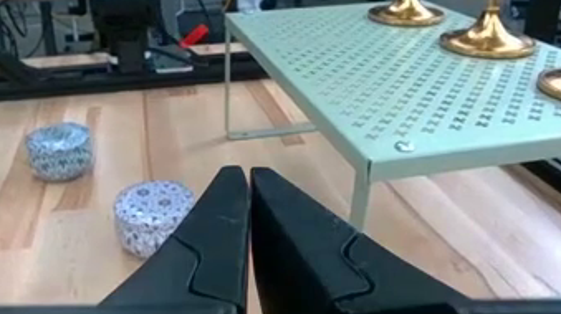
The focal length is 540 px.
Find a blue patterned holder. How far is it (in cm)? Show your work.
Location: (60, 142)
Edge pixels: (31, 160), (90, 145)
Size in the image = √((90 - 31)² + (160 - 145)²) = 61 px
Physical size ≈ 5.7 cm
Depth = focal length × physical size / size in the image = 540 × 5.7 / 61 = 50.5 cm
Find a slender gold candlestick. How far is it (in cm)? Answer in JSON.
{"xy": [404, 14], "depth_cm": 49.1}
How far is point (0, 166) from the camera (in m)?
0.556
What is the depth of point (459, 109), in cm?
30.8
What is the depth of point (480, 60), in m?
0.388
